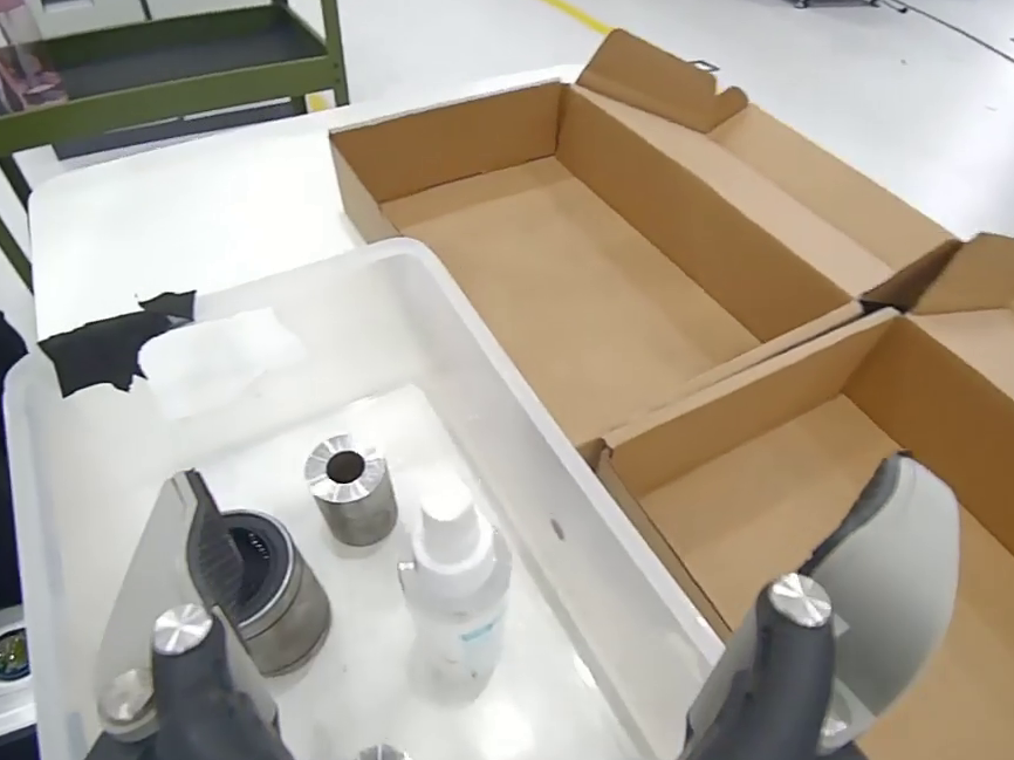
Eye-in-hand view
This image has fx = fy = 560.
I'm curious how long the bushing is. 0.060m.
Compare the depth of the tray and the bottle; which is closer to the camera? The bottle.
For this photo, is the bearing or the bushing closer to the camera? The bearing.
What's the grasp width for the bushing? 0.036m.
